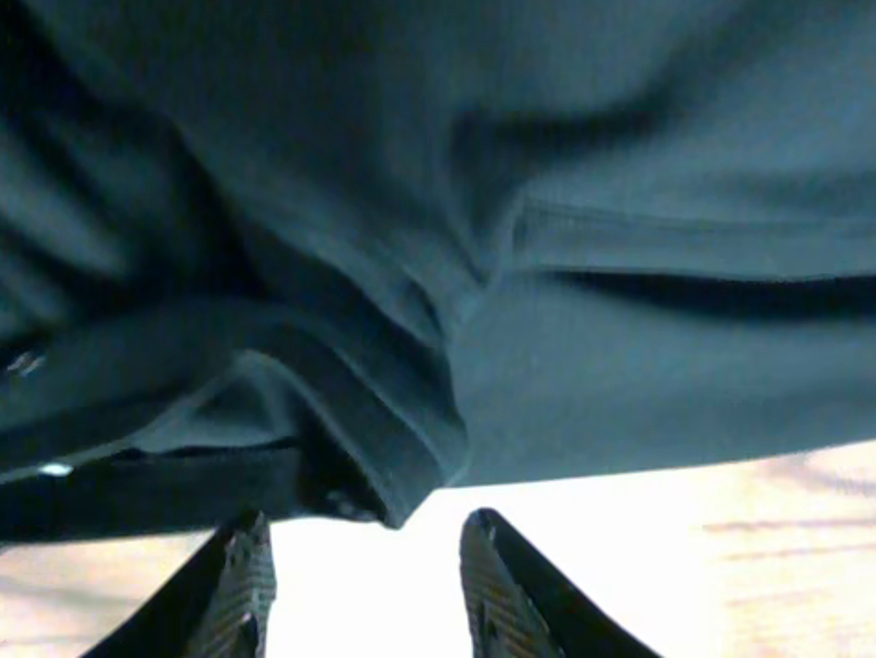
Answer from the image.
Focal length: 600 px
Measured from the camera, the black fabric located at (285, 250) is 150 mm away.
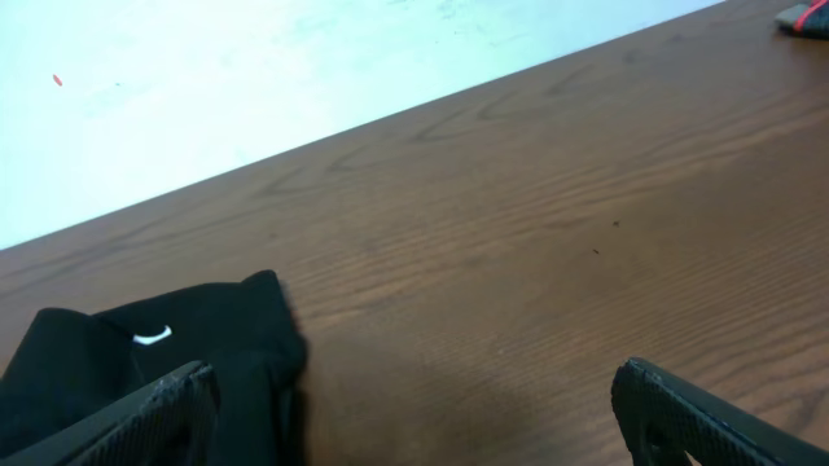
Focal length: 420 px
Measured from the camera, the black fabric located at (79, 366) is 261 mm away.
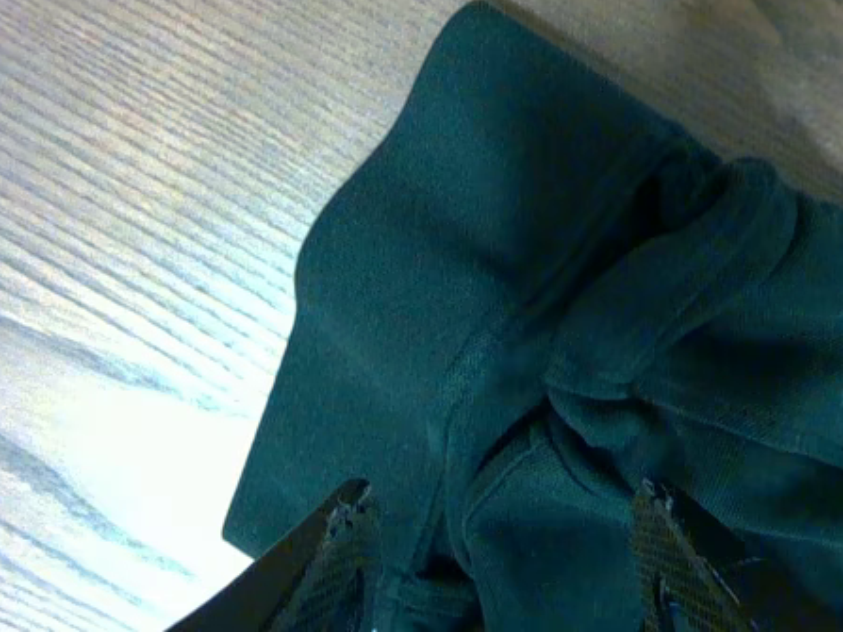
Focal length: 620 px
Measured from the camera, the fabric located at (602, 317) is 174 mm away.
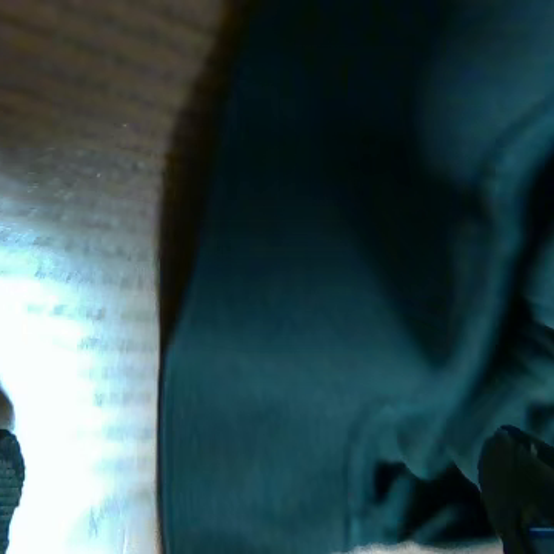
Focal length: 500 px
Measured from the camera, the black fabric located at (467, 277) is 122 mm away.
